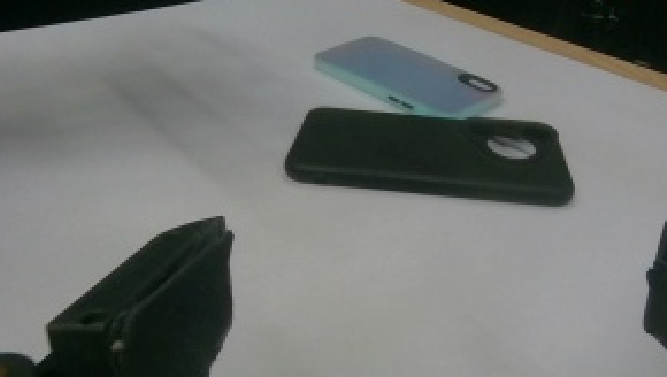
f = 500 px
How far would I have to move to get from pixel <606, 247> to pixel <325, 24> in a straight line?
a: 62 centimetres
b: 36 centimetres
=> b: 36 centimetres
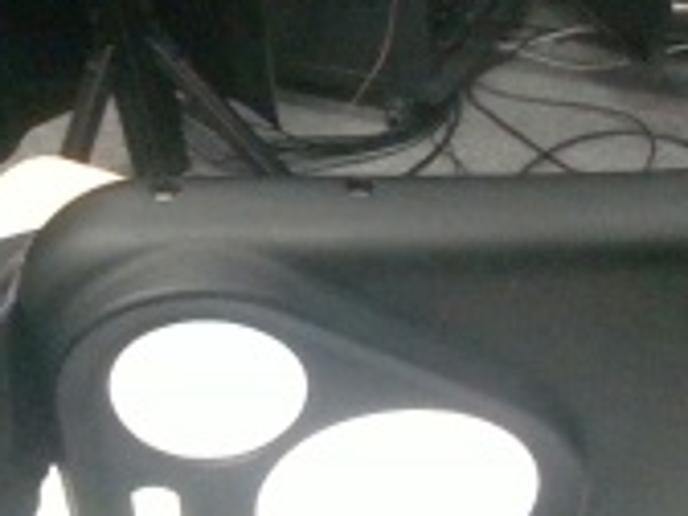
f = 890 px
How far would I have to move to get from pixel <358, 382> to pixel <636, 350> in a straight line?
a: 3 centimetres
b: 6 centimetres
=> a: 3 centimetres
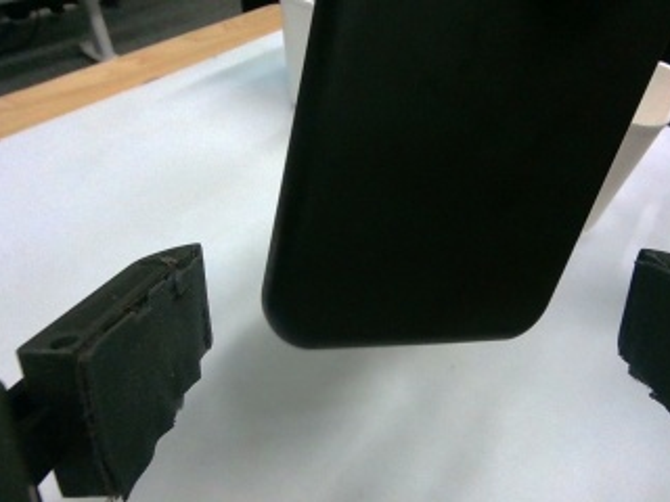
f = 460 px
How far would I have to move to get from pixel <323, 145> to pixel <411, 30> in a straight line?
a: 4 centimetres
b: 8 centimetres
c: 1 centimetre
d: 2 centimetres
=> d: 2 centimetres
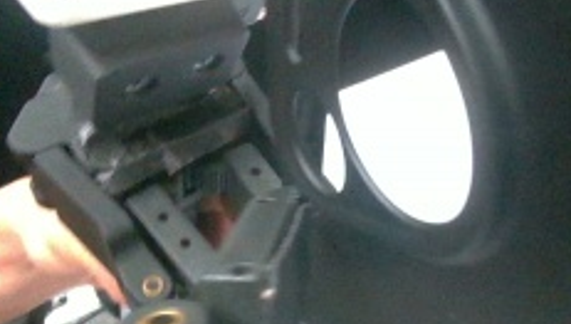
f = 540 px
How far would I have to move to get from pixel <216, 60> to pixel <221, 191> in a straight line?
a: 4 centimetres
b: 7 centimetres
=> a: 4 centimetres
